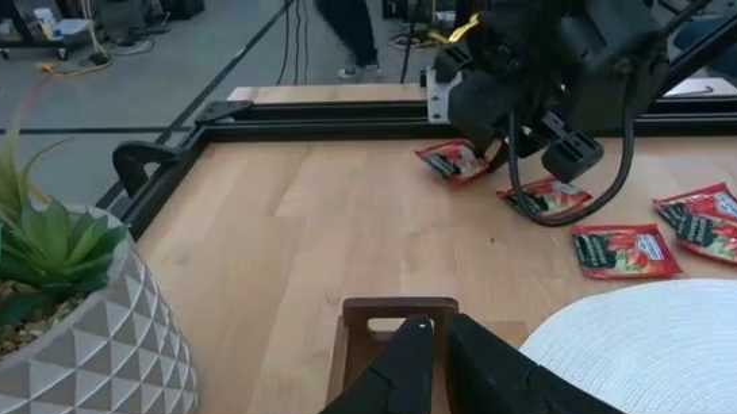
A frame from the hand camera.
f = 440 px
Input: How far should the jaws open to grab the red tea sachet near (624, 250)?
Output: 7.3 cm
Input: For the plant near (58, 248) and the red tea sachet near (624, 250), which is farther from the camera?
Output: the red tea sachet
